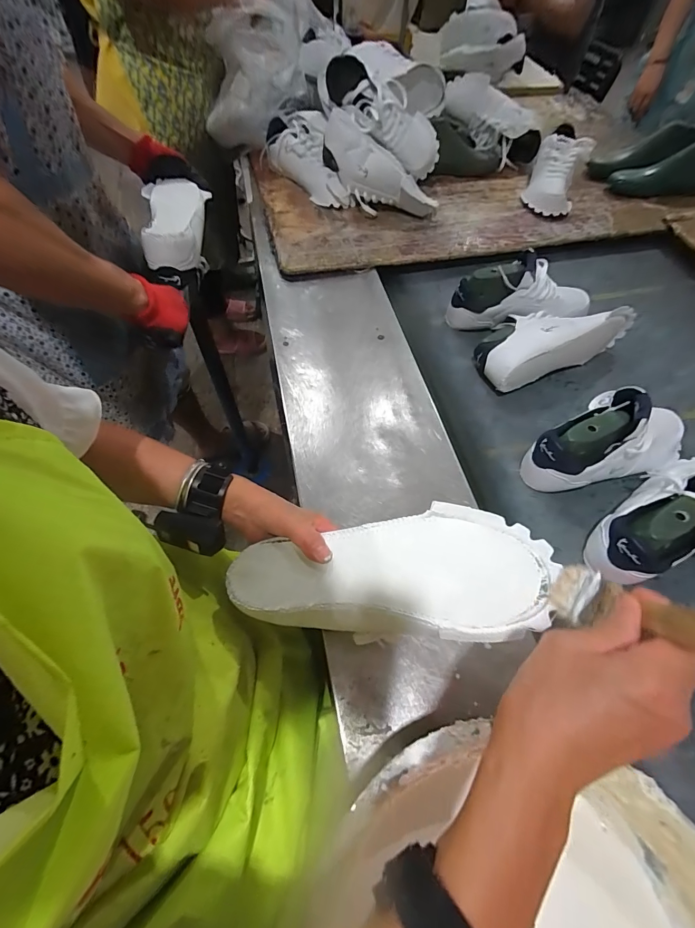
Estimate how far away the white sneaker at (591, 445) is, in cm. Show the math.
Opposite edges: (521, 461), (684, 429)
Real span across the view ~ 24.7 cm
Apparent span = sqrt((684 - 521)**2 + (461 - 429)**2) = 166 px
Focal length ~ 380 px
Depth = focal length * real span / apparent span = 380 * 24.7 / 166 = 56.5 cm
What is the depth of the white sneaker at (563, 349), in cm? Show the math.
Opposite edges: (476, 369), (633, 309)
Real span across the view ~ 30.8 cm
Apparent span = sqrt((633 - 476)**2 + (369 - 309)**2) = 168 px
Depth = focal length * real span / apparent span = 380 * 30.8 / 168 = 69.7 cm
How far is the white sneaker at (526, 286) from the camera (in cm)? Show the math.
Opposite edges: (445, 315), (588, 295)
Real span across the view ~ 27.0 cm
Apparent span = sqrt((588 - 445)**2 + (315 - 295)**2) = 144 px
Depth = focal length * real span / apparent span = 380 * 27.0 / 144 = 71.2 cm
